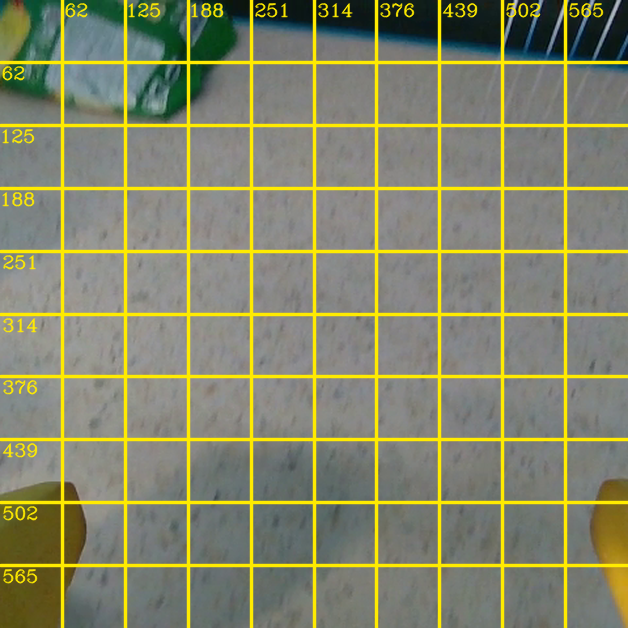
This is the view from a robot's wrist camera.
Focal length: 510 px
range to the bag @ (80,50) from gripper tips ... 33.4 cm
